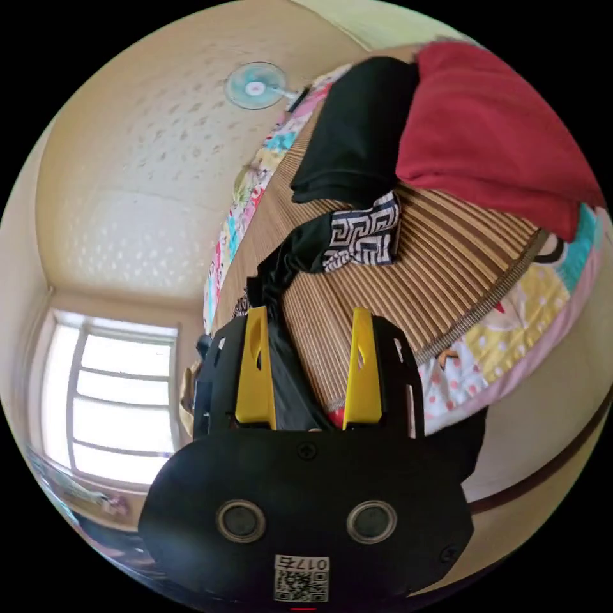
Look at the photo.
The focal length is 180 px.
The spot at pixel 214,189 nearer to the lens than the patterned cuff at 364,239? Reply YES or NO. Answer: NO
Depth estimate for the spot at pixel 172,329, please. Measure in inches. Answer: approx. 74.9in
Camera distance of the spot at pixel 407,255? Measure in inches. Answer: approx. 8.3in
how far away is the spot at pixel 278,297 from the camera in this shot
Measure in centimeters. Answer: approx. 44.6cm
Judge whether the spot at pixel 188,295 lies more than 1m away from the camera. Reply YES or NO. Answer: YES
